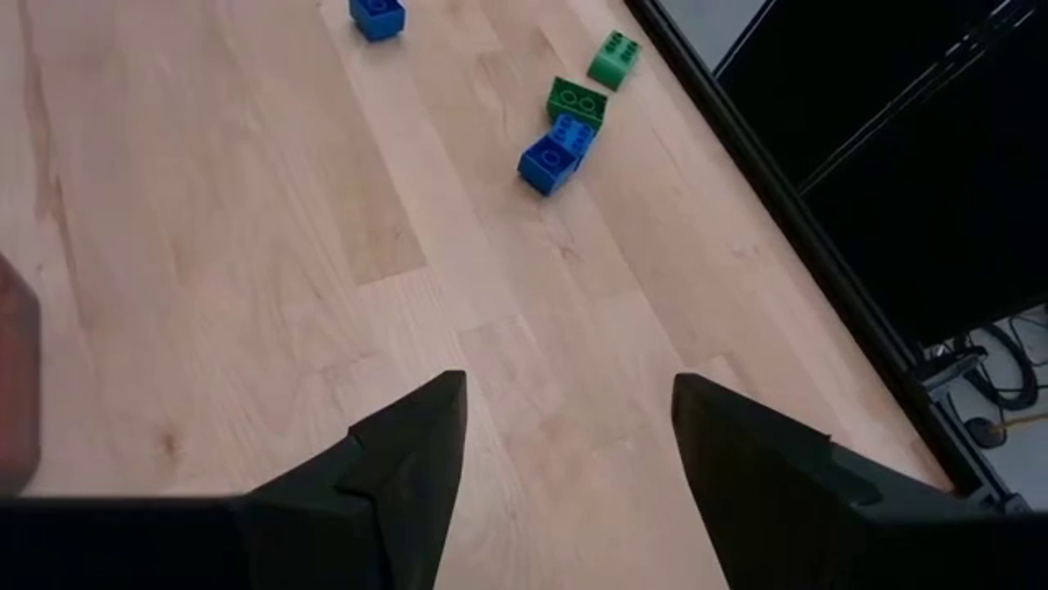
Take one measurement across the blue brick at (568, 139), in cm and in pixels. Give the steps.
Physical size: about 3.0 cm
Edges: (552, 131), (587, 148)
Size in pixels = sqrt((587 - 552)^2 + (148 - 131)^2) = 39 px
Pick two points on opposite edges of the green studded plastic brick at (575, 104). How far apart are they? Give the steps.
Physical size: about 4.7 cm
Edges: (549, 96), (603, 114)
Size in pixels = sqrt((603 - 549)^2 + (114 - 96)^2) = 57 px
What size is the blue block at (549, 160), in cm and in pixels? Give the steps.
Physical size: about 3.8 cm
Edges: (530, 184), (562, 146)
Size in pixels = sqrt((562 - 530)^2 + (184 - 146)^2) = 50 px
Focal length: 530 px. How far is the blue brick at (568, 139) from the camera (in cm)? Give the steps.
Depth = focal length * physical size / size in pixels = 530 * 3.0 / 39 = 40.8 cm
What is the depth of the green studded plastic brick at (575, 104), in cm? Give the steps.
Depth = focal length * physical size / size in pixels = 530 * 4.7 / 57 = 43.7 cm
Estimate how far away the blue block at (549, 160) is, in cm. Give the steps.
Depth = focal length * physical size / size in pixels = 530 * 3.8 / 50 = 40.3 cm
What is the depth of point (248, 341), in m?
0.300
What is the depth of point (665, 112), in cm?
48.1
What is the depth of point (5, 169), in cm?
30.6
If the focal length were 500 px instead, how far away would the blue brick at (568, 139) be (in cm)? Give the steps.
Depth = focal length * physical size / size in pixels = 500 * 3.0 / 39 = 38.5 cm
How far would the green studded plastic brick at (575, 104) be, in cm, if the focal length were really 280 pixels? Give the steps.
Depth = focal length * physical size / size in pixels = 280 * 4.7 / 57 = 23.1 cm
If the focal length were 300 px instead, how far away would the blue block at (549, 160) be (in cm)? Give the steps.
Depth = focal length * physical size / size in pixels = 300 * 3.8 / 50 = 22.8 cm
